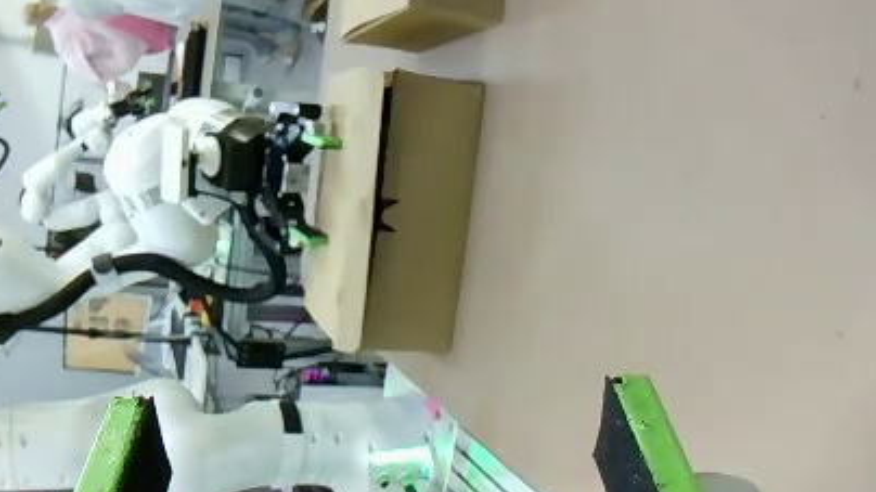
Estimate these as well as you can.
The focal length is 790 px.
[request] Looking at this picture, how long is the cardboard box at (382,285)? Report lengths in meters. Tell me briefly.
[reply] About 0.234 m.
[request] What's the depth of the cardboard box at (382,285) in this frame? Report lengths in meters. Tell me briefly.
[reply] Looks like 0.661 m.
